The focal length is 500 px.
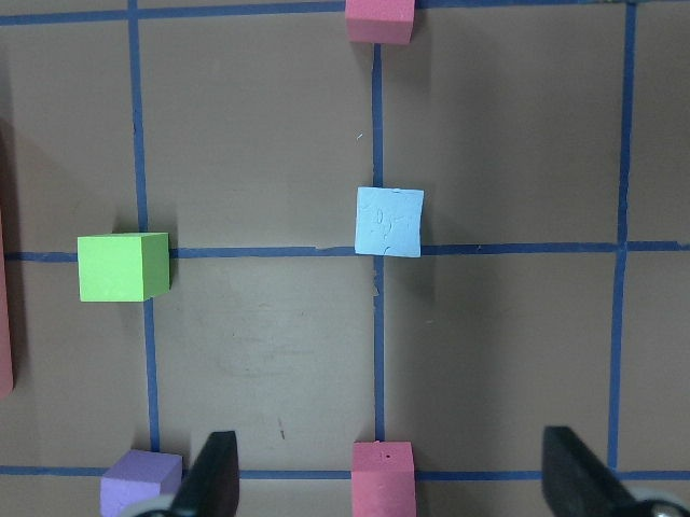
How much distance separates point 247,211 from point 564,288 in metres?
0.33

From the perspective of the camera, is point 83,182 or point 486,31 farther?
point 83,182

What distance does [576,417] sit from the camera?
521 millimetres

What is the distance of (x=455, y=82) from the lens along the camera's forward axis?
482mm

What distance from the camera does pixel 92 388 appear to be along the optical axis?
1.756 ft

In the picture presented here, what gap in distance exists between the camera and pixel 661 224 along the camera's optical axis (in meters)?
0.49

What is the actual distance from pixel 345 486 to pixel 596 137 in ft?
1.43

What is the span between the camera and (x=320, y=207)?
503mm

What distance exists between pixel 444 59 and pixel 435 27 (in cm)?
3.1

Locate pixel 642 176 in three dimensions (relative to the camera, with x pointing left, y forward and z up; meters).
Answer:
(-0.278, 0.486, 0.078)

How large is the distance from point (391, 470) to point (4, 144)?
0.50m

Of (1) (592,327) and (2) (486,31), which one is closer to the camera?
(2) (486,31)

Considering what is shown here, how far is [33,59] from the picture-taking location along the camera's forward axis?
1.620 feet

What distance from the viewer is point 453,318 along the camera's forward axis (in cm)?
51.2

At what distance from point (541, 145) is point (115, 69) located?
42.1 cm

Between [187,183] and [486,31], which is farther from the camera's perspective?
[187,183]

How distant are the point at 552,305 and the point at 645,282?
0.09m

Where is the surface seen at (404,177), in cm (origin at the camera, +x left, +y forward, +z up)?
(-5.0, 49.6, 7.9)

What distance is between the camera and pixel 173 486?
20.01 inches

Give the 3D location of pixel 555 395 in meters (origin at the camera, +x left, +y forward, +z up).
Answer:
(-0.208, 0.519, -0.143)

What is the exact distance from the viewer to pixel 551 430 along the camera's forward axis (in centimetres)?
13.5
